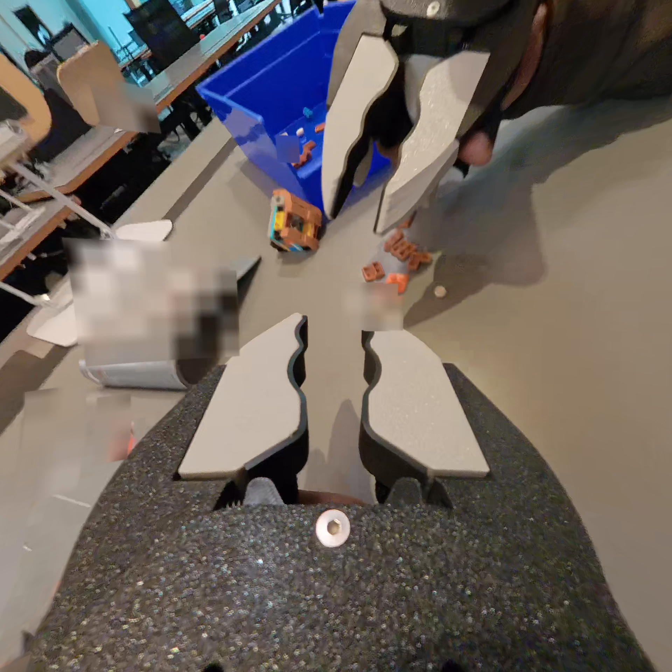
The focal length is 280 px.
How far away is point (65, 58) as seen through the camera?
1735mm

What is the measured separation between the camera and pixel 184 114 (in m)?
1.755

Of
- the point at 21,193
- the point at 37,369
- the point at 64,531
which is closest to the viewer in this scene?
the point at 64,531

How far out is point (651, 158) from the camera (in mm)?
207

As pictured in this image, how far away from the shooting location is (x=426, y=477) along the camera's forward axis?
6.2cm

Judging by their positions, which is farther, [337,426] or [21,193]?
[21,193]

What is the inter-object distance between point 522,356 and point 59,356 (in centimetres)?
49.0

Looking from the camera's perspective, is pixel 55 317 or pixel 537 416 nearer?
pixel 537 416

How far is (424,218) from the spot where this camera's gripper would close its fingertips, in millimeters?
169

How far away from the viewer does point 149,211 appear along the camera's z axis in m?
0.504

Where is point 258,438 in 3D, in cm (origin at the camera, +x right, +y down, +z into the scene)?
(-1.9, 2.5, 7.0)

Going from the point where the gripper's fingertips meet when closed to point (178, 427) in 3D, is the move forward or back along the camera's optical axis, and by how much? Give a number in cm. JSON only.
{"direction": "back", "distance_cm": 7.1}

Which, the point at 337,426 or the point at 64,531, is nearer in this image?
the point at 337,426

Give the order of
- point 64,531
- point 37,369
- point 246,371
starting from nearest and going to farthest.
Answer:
point 246,371
point 64,531
point 37,369

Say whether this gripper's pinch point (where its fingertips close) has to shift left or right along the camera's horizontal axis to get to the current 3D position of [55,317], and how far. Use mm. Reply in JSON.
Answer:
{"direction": "left", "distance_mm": 398}

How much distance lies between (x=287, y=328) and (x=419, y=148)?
11.5cm

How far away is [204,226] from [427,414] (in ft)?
1.400

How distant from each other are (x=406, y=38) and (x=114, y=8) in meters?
7.813

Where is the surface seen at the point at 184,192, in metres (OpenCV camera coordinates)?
(-0.267, -0.252, 0.495)

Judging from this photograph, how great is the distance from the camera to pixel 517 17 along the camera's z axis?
13.1cm

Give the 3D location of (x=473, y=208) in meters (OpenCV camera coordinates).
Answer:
(0.118, -0.110, 0.243)

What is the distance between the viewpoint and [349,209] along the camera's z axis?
0.303 meters

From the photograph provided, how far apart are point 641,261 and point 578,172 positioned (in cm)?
9.9

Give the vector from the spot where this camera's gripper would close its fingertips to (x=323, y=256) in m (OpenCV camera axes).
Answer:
(-0.012, -0.070, 0.134)

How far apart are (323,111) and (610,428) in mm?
549

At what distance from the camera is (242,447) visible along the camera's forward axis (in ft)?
0.223

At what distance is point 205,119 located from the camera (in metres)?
2.061
